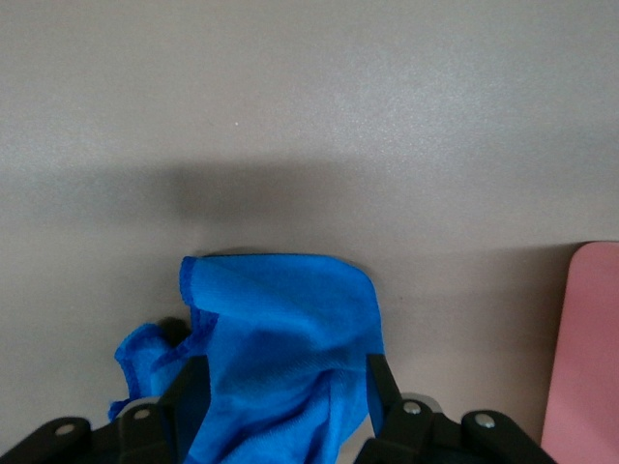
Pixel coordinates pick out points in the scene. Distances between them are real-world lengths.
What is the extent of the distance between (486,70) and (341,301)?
131mm

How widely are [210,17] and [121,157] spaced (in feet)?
0.264

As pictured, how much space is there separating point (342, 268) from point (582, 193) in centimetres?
12.8

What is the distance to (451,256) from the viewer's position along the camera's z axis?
19.7 centimetres

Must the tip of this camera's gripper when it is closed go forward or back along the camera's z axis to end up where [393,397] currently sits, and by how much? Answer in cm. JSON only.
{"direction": "back", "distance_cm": 4.5}

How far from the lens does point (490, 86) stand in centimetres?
17.9

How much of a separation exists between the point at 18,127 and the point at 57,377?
0.139 meters

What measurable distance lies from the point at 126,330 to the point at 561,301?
0.240 m

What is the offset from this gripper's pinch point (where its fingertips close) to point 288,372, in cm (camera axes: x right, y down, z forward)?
(0.0, 0.3, 0.5)

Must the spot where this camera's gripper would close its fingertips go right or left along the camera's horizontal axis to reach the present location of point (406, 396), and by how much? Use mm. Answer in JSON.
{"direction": "right", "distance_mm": 42}

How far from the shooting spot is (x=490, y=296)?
0.659 feet

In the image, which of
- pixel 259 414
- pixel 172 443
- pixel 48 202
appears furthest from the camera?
pixel 48 202

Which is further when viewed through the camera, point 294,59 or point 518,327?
point 518,327

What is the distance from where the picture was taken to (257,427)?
17.2 cm

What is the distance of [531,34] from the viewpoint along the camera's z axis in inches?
6.85

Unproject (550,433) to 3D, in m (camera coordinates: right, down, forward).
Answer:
(0.133, 0.112, 0.207)

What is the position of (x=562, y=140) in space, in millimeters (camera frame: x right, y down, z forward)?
(124, -46, 184)

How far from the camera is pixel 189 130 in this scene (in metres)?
0.185

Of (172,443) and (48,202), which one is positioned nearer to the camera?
(172,443)

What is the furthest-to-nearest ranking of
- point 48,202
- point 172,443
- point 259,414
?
1. point 48,202
2. point 259,414
3. point 172,443

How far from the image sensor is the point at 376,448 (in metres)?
0.087

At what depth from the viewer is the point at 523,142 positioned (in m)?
0.184

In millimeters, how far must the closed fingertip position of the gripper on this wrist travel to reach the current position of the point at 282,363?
6

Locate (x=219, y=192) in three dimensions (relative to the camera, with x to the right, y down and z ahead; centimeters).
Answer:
(-4.7, -2.1, 19.1)

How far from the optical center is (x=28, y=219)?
0.195 metres

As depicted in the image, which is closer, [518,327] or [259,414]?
[259,414]

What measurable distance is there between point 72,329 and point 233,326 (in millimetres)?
105
